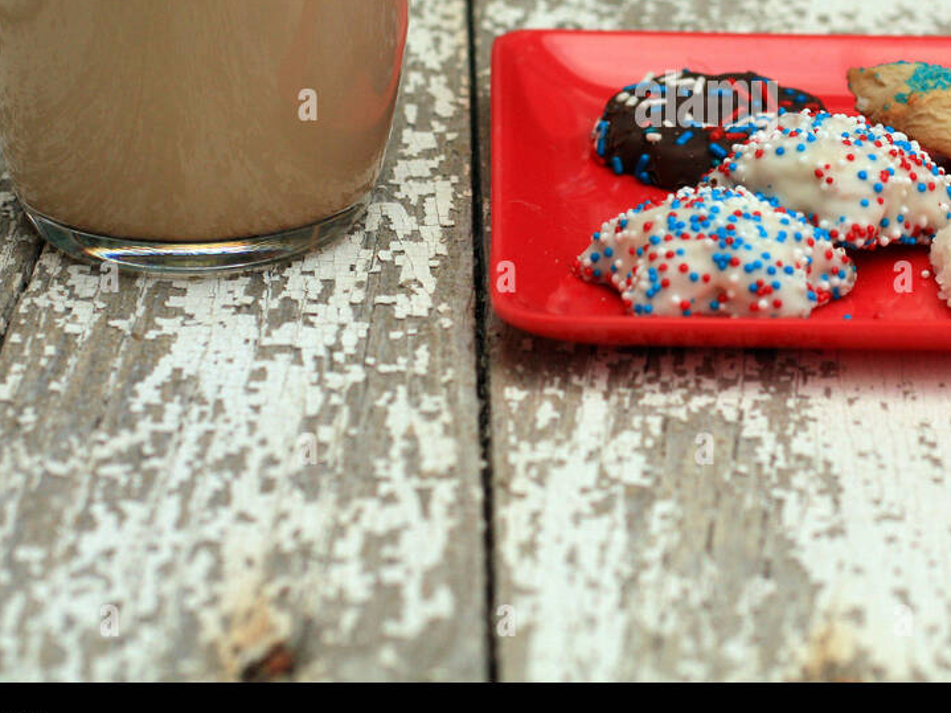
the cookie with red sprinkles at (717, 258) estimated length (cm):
5
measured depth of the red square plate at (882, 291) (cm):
47
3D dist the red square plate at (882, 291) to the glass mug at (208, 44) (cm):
13
